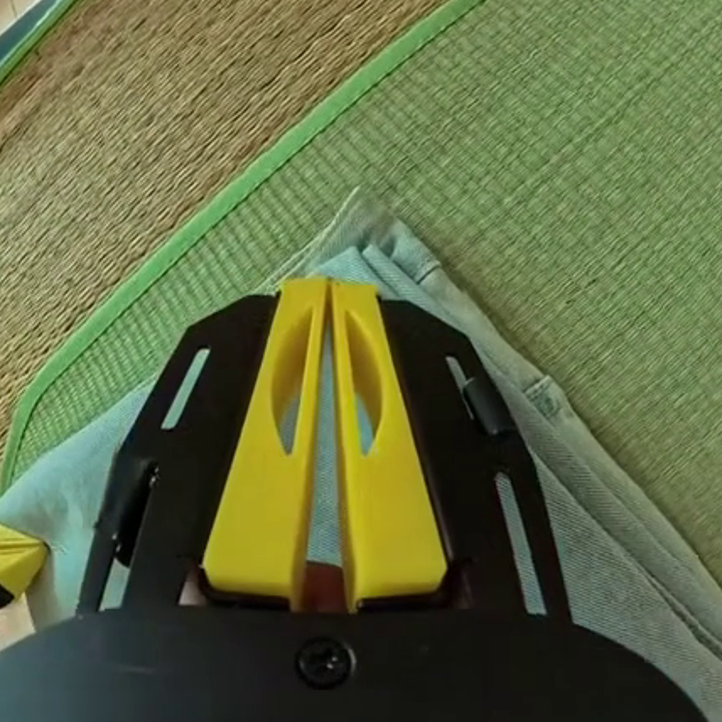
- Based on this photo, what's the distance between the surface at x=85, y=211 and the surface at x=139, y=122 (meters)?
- 0.058 meters.
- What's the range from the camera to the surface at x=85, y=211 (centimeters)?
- 22.5 centimeters.
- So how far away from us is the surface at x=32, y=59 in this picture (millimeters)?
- 245 millimeters.
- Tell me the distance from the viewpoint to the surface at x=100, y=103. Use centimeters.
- 22.8 centimeters.
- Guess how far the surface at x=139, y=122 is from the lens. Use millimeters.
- 220 millimeters.
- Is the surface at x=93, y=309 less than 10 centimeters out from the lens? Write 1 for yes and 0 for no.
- 0
